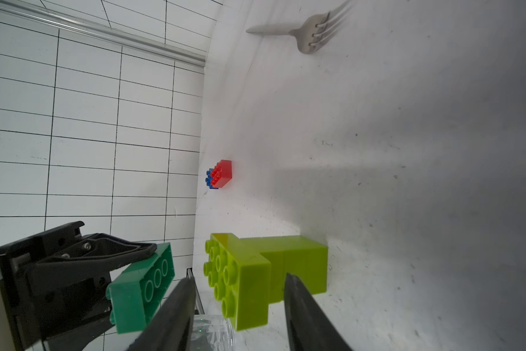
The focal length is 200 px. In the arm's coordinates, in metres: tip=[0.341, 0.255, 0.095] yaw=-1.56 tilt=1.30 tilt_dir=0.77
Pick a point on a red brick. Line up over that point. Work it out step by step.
Red brick: at (222, 173)
Where the gripper would land: (256, 286)
Offset right in the image ≈ -0.214 m
Offset up in the image ≈ 0.127 m
Image right, in the arm's axes = (cos(yaw), sin(yaw)) = (cos(-1.56), sin(-1.56)) = (0.011, -1.000)
Image up, in the arm's axes = (-sin(yaw), cos(yaw)) = (1.000, 0.011)
Move = offset right × image right + offset up × image up = -0.214 × (0.011, -1.000) + 0.127 × (1.000, 0.011) = (0.125, 0.215) m
New position = tip + move = (0.341, 0.255) + (0.125, 0.215) = (0.466, 0.470) m
Distance to move = √(0.125² + 0.215²) = 0.249 m
Lined up already (within 0.02 m)? 0.249 ≥ 0.02, so no
